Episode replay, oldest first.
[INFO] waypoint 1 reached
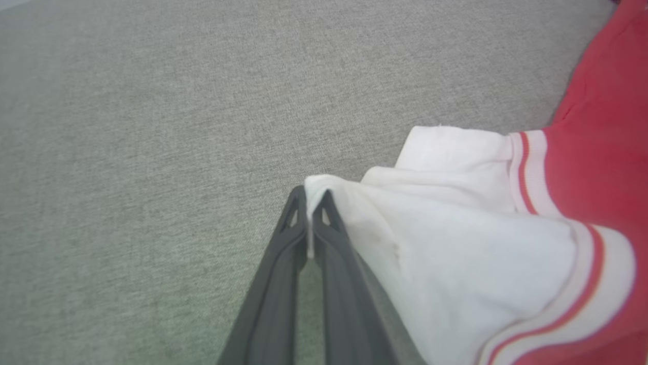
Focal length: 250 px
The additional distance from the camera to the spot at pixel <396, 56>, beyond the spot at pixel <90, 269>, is 2.0 in.
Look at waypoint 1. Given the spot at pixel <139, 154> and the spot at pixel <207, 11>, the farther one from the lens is the spot at pixel <207, 11>.
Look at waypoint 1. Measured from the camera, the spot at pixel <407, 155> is 5.2 in away.
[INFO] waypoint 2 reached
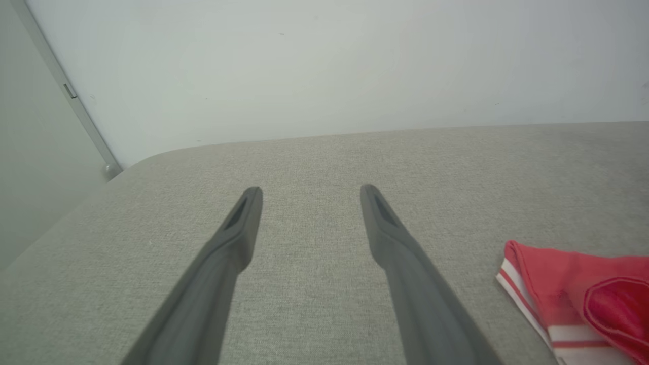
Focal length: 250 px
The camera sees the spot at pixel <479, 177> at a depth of 11.2 in.
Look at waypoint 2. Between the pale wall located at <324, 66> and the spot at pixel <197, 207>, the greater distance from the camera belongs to the pale wall located at <324, 66>.
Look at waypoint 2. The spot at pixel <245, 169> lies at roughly 14.0 in from the camera.
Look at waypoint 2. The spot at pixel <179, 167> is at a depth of 15.5 in.
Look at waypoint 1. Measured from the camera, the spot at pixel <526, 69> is 6.3 in away.
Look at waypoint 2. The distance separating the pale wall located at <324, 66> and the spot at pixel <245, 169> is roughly 12.8 in.
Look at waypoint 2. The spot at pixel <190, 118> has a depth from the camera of 25.1 in.
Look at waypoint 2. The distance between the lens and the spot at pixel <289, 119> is 24.6 in.
